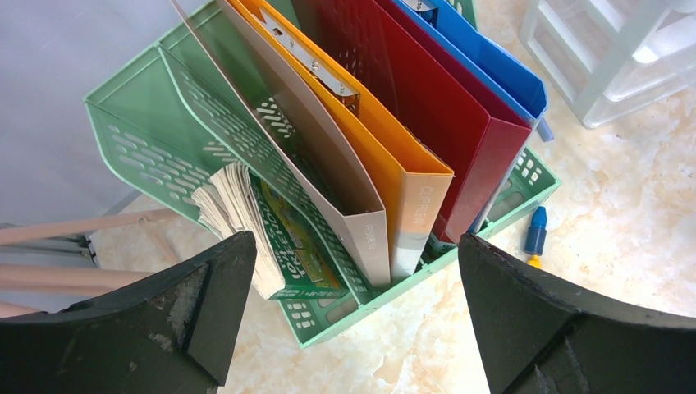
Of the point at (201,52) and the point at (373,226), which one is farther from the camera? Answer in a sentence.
Measured from the camera, the farther of the point at (373,226) and the point at (201,52) is the point at (201,52).
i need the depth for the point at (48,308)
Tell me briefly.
The depth of the point at (48,308) is 527 mm.
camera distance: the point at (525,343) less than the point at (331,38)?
Yep
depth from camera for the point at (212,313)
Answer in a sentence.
The point at (212,313) lies at roughly 106 mm from the camera.
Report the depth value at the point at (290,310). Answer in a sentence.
The point at (290,310) has a depth from the camera of 410 mm.
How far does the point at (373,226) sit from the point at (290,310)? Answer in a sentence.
distance from the point at (290,310) to the point at (373,226) is roughly 259 mm
